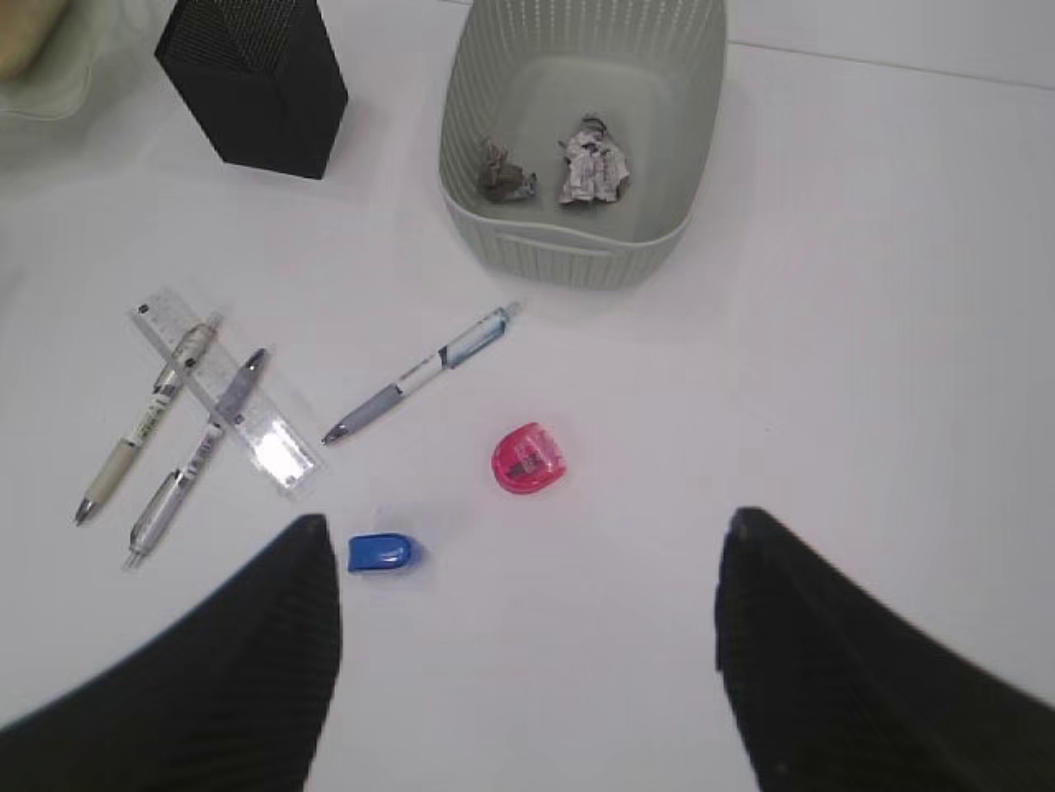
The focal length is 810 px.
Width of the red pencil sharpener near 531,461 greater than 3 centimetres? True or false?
True.
